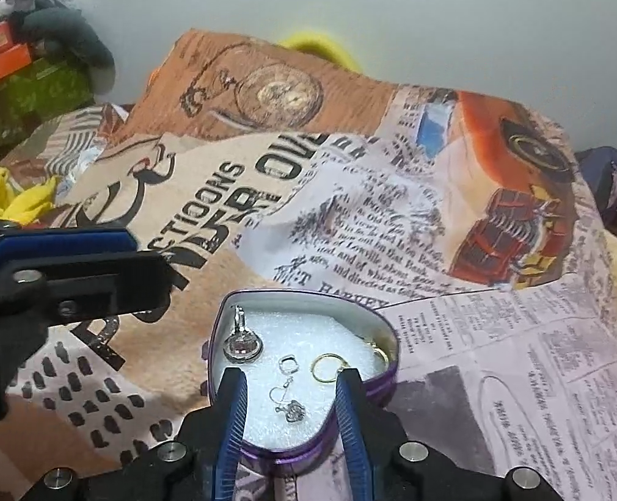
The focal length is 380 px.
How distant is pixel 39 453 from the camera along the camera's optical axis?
128 mm

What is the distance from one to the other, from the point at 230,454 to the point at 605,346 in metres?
0.278

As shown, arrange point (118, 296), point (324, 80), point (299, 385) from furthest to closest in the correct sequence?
1. point (324, 80)
2. point (299, 385)
3. point (118, 296)

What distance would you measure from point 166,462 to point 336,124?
499mm

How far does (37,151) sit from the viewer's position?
34.09 inches

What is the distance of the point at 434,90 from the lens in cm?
71.4

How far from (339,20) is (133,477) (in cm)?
138.5

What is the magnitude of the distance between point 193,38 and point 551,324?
68.3cm

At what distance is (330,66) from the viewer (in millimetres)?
733

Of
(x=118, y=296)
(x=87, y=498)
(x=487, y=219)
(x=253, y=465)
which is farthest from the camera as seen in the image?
(x=487, y=219)

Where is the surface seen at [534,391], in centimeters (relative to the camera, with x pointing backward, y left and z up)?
(-18.5, -13.8, -8.0)

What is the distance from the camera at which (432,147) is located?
53.4 centimetres

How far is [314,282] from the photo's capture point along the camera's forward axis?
255 millimetres

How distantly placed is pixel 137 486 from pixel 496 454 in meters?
0.177

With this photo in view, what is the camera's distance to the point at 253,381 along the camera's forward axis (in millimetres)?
182

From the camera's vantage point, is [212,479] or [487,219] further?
[487,219]

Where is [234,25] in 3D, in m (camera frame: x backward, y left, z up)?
(-1.218, 0.259, 0.854)

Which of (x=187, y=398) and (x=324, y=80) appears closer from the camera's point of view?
(x=187, y=398)

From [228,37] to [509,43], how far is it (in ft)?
3.286

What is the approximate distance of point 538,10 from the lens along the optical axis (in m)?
0.909

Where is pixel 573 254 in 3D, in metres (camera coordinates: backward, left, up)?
(-0.302, -0.259, 0.003)

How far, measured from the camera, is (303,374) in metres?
0.185

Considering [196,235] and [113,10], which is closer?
[196,235]
